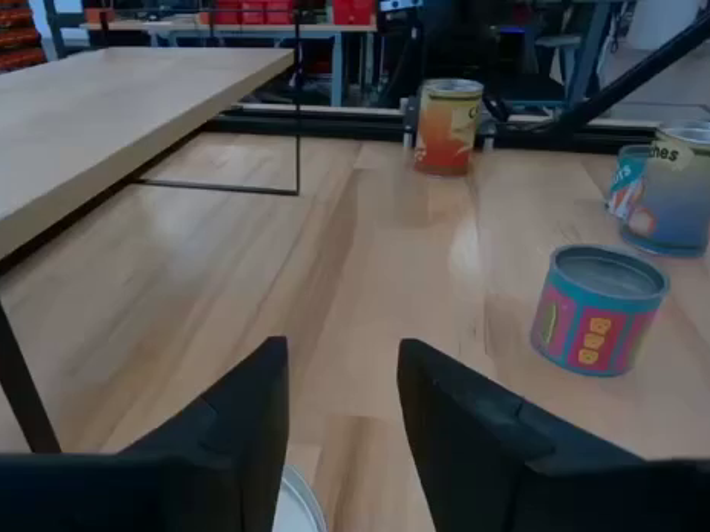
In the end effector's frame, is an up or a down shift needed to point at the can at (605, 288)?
Down

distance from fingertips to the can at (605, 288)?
About 25.2 cm

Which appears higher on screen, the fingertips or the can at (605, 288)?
The can at (605, 288)

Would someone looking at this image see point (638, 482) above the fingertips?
No

